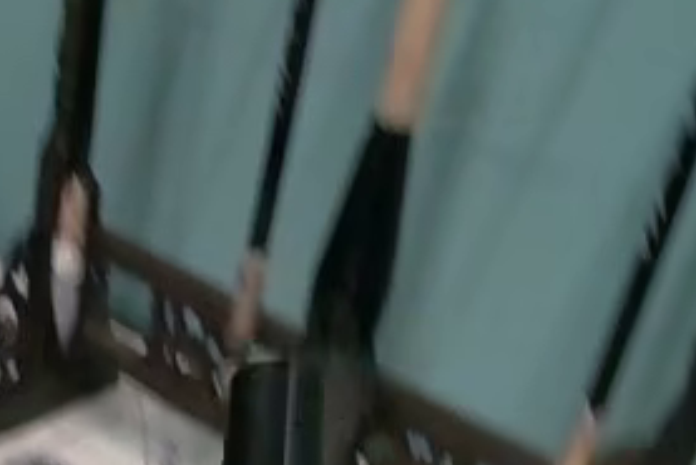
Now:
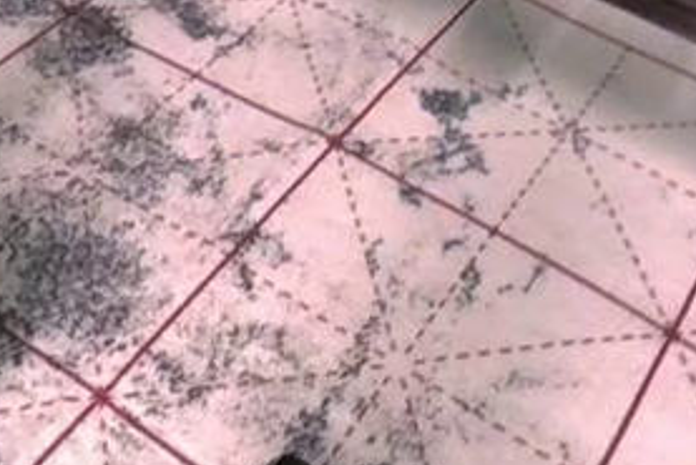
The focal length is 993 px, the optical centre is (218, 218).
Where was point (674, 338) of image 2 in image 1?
out of view
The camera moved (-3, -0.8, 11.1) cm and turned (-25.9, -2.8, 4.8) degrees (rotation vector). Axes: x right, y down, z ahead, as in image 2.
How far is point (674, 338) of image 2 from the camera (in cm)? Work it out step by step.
In image 1: out of view, so can't triangulate
Depth ≈ 24.4 cm
